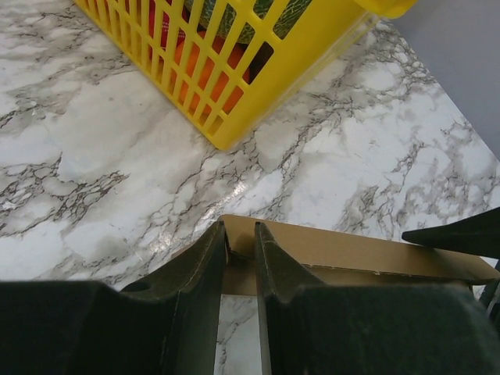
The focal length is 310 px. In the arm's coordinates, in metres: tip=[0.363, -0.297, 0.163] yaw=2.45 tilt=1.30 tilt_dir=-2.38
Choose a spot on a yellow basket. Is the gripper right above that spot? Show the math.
Yellow basket: pixel (330, 25)
Spot straight below the gripper: (234, 233)
Gap right in the picture ≈ 0.026 m
Gap up in the picture ≈ 0.092 m
Picture right, in the arm's axes = (cos(yaw), sin(yaw)) = (cos(2.45), sin(2.45)) = (-0.770, 0.638)
Picture up, in the arm's axes = (-sin(yaw), cos(yaw)) = (-0.638, -0.770)
Move = gap right × picture right + gap up × picture up = 0.026 × (-0.770, 0.638) + 0.092 × (-0.638, -0.770) = (-0.079, -0.054) m
Goal = tip + move = (0.363, -0.297) + (-0.079, -0.054) = (0.284, -0.351) m
Length of the move = √((-0.079)² + (-0.054)²) = 0.096 m
Lined up (within 0.02 m)? 0.096 ≥ 0.02, so no
